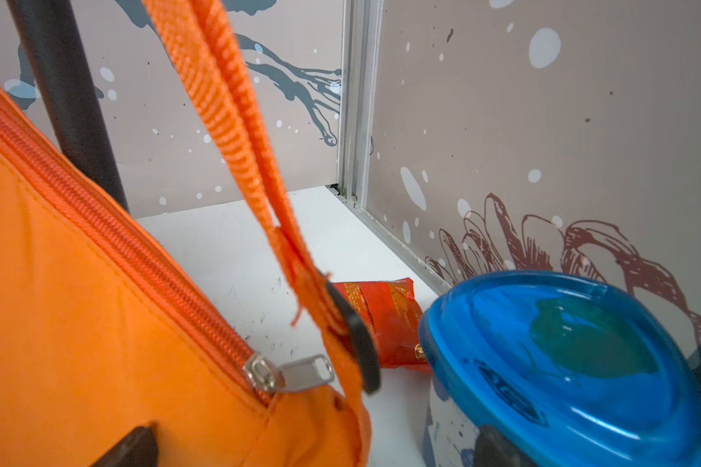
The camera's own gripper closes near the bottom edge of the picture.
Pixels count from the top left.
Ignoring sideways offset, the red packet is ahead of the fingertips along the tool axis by 16 cm.
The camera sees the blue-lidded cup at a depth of 14 cm.
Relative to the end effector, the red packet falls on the right.
